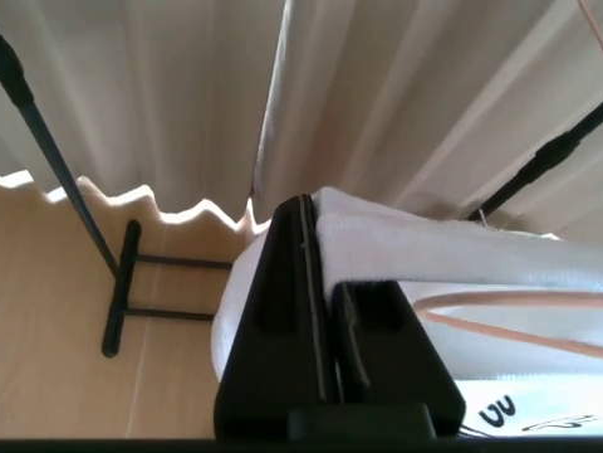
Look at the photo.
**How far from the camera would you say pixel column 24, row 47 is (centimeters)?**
Somewhere near 76.1cm.

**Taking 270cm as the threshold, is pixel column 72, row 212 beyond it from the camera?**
no

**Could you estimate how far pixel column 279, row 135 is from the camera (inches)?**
37.5in.

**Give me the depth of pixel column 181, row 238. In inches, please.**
That's 50.6in.

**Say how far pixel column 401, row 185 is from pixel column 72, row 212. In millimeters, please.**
approx 1007mm

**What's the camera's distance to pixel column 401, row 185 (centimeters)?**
Its depth is about 114.0cm.

